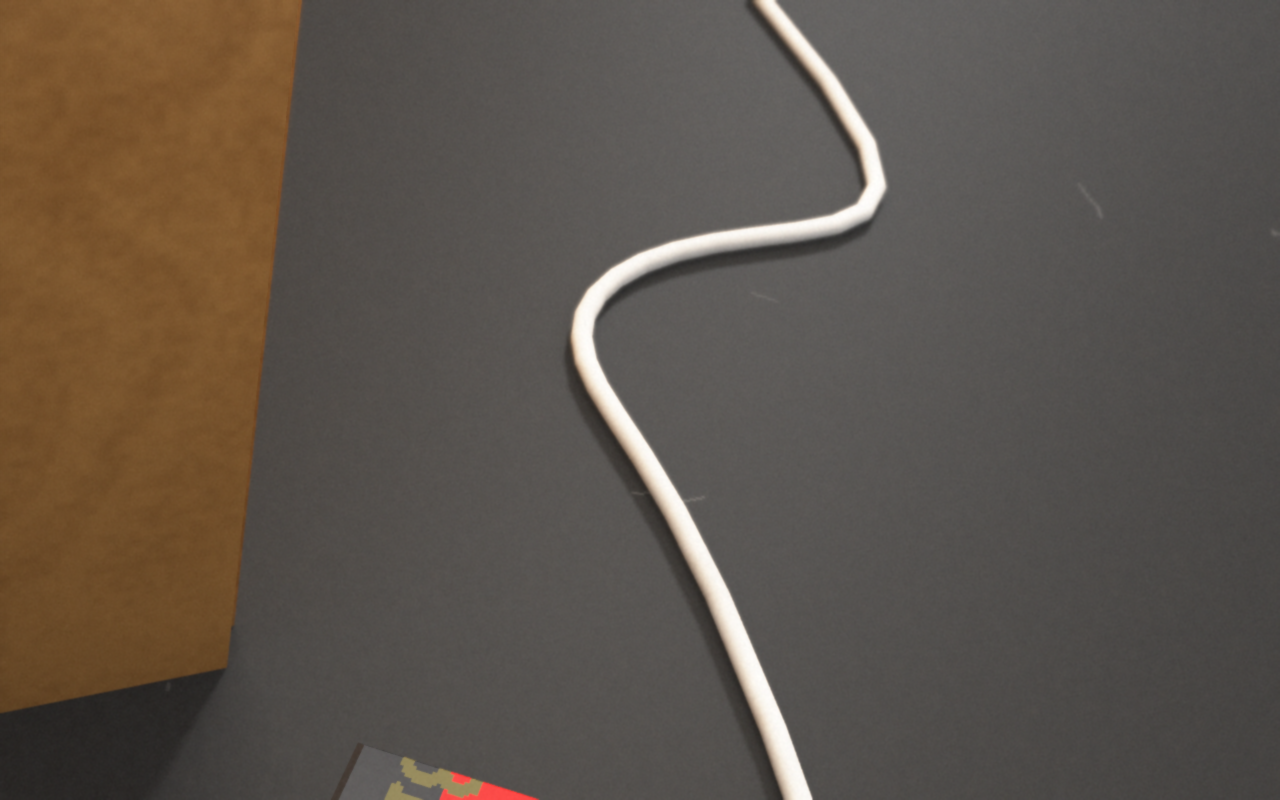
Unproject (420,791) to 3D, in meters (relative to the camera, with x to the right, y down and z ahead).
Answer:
(-0.020, 0.036, 0.180)

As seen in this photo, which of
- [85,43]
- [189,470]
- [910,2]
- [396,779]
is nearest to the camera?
[396,779]

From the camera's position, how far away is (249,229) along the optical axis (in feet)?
0.767

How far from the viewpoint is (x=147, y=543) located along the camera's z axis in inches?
10.19

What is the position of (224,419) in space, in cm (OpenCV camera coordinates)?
(-5.3, 0.2, 25.1)

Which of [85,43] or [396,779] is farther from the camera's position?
[85,43]

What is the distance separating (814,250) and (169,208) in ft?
0.646

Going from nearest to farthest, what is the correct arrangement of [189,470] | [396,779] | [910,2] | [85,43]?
1. [396,779]
2. [85,43]
3. [189,470]
4. [910,2]

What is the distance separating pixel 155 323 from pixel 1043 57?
1.034 feet

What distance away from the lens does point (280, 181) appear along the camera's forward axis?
0.791 ft

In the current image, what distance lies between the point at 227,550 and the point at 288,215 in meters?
0.121

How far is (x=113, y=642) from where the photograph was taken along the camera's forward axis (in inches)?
10.54

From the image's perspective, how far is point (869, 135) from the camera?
17.22 inches

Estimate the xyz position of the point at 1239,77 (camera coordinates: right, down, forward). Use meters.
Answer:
(0.156, -0.084, 0.511)

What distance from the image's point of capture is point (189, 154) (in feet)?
0.733

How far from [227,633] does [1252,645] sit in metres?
0.171

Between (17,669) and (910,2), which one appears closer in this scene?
(17,669)

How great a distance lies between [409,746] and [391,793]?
99 millimetres

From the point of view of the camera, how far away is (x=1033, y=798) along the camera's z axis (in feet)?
0.962

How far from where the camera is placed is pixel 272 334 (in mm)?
344

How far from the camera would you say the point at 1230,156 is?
0.474 m

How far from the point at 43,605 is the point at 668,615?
9.7 cm

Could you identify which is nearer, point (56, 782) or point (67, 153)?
point (67, 153)
